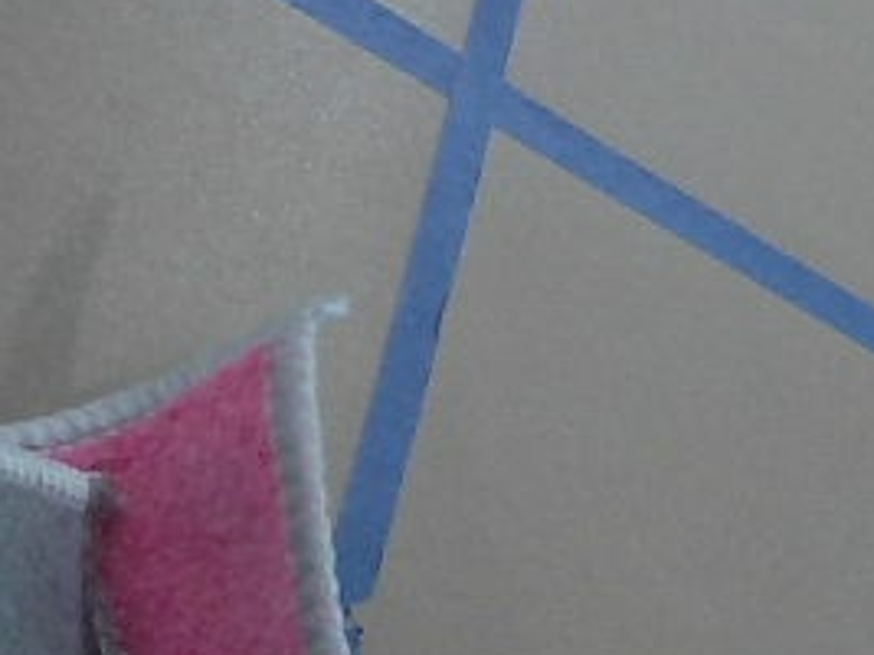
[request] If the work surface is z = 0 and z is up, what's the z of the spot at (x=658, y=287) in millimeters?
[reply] 0 mm
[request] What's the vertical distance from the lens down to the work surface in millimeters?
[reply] 212 mm
